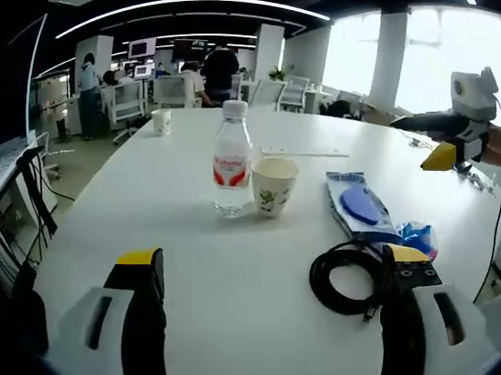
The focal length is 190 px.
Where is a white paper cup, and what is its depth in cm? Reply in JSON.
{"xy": [267, 178], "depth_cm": 27.1}
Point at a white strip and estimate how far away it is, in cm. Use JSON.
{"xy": [315, 14], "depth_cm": 321.3}
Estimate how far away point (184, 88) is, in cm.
214.7
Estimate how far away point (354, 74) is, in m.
3.113
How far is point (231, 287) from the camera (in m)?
0.193
